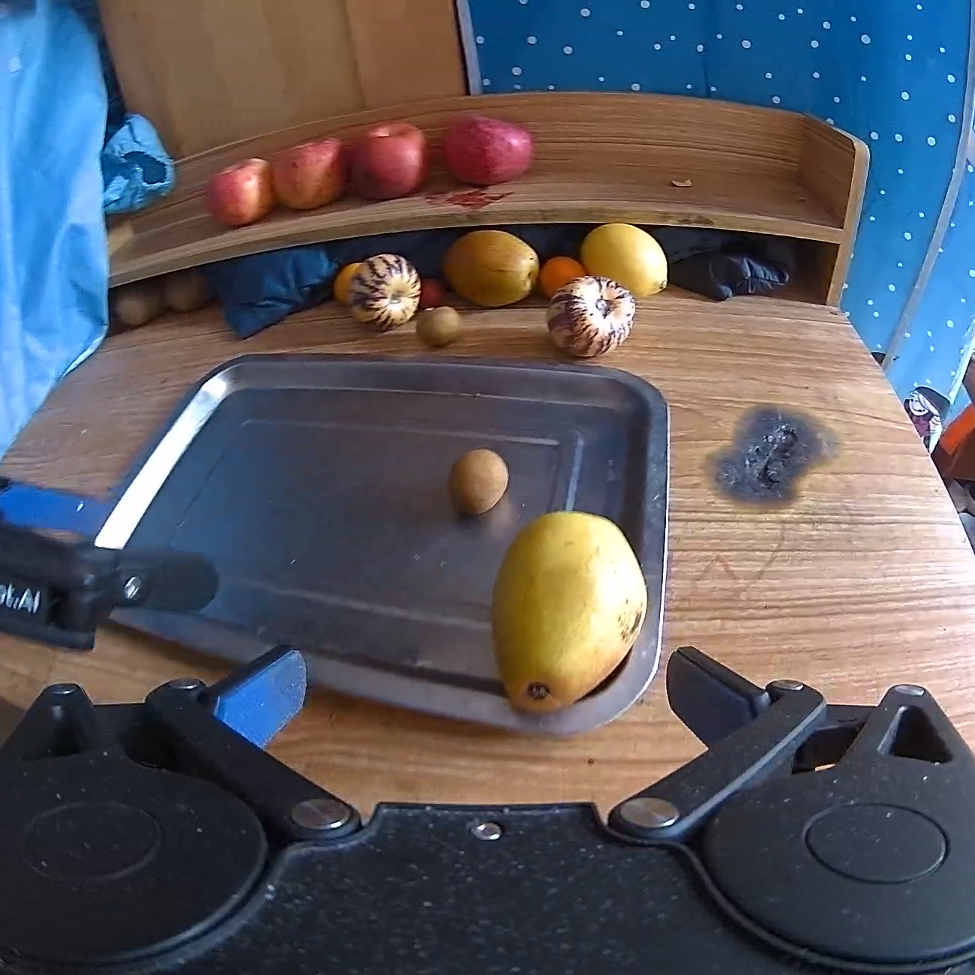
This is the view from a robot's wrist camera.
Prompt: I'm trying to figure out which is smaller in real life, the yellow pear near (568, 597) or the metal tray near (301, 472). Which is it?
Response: yellow pear

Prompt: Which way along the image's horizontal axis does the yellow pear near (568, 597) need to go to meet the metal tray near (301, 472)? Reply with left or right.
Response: left

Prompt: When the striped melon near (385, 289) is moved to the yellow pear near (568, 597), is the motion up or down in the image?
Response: down

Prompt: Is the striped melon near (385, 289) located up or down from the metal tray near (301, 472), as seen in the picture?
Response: up

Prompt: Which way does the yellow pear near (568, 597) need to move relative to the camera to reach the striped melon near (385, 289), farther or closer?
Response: farther

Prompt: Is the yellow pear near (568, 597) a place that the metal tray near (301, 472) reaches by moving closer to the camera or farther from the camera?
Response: closer

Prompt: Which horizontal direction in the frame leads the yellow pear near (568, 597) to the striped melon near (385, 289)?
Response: left

